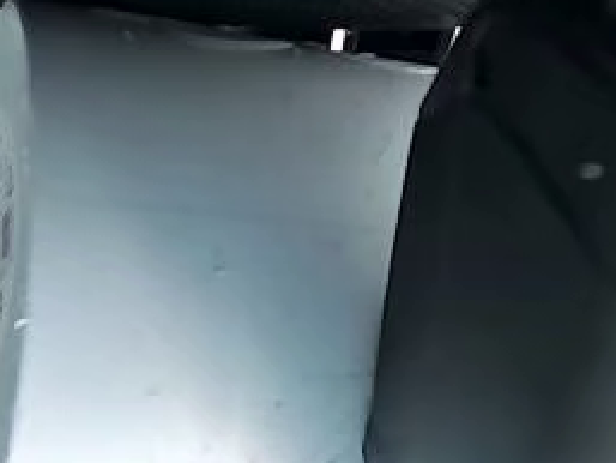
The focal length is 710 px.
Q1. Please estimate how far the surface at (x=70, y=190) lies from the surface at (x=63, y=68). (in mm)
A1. They're about 14 mm apart.

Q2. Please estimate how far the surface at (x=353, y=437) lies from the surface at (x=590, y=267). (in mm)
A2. They're about 38 mm apart.

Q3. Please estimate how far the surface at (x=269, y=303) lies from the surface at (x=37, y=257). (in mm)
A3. They're about 25 mm apart.

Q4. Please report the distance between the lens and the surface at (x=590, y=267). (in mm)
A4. The surface at (x=590, y=267) sits about 51 mm away.

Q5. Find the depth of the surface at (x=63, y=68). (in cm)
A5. That's 7.4 cm.

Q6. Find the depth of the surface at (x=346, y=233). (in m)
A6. Somewhere near 0.078 m.

